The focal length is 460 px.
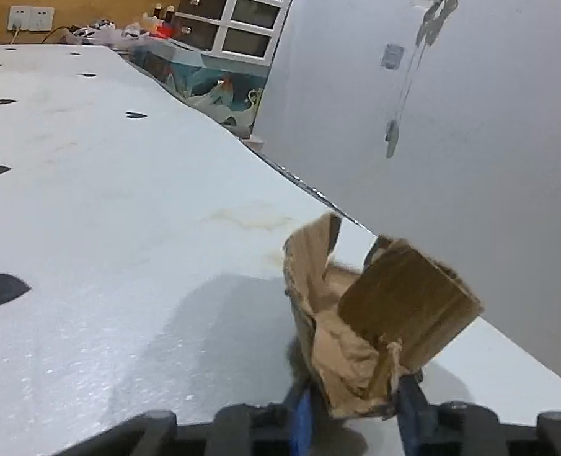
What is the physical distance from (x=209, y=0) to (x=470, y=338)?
1.264m

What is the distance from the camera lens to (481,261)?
31.50 inches

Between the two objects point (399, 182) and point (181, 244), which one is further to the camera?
point (399, 182)

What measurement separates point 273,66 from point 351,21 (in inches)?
13.49

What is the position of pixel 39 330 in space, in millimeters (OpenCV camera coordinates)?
(-104, 40, 173)

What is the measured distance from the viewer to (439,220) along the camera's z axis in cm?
88.1

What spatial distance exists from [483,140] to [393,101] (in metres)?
0.248

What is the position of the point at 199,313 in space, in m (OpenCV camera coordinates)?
(-0.038, 0.039, 0.211)

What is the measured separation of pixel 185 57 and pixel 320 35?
371mm

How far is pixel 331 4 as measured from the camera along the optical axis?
1119 mm

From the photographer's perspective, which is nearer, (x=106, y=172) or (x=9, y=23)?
(x=106, y=172)

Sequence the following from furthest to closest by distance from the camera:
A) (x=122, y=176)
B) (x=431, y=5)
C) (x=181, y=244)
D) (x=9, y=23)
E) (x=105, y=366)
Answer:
(x=9, y=23), (x=431, y=5), (x=122, y=176), (x=181, y=244), (x=105, y=366)

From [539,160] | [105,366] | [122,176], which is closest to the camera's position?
[105,366]

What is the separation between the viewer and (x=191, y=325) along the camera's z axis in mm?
201

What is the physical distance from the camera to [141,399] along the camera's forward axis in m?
0.155

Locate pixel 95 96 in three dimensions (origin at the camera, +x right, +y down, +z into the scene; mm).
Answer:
(-245, -172, 551)

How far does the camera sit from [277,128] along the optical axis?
1.334 m

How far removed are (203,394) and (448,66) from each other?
85.8 cm

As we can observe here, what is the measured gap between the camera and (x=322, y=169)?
1172mm

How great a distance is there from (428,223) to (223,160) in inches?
23.82

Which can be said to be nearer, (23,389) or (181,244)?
(23,389)

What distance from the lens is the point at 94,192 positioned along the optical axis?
302 millimetres

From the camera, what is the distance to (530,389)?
0.651 feet
